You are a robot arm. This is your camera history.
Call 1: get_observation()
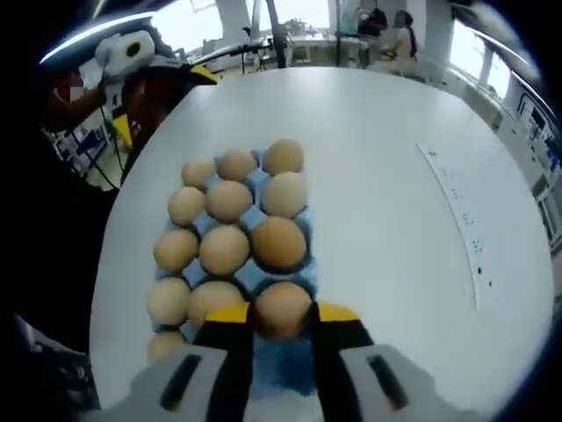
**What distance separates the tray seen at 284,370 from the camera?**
98 mm

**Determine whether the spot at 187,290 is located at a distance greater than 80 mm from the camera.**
Yes

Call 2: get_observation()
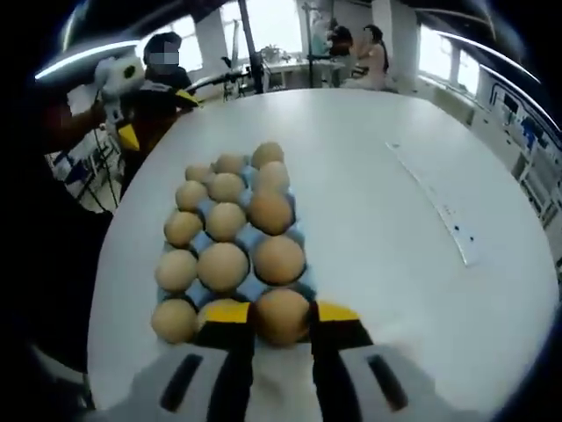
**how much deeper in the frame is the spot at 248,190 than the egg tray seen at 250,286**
63 mm

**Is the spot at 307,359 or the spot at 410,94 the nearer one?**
The spot at 307,359

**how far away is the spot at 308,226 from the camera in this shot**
206 mm

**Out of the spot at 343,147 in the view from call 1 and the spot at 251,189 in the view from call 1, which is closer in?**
The spot at 251,189 in the view from call 1

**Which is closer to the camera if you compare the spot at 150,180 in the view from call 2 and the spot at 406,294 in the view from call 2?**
The spot at 406,294 in the view from call 2

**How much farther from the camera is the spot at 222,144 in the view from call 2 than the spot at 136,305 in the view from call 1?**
204 mm

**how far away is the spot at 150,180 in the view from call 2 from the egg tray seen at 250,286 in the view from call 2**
348 mm

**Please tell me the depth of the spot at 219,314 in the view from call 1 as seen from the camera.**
82 mm

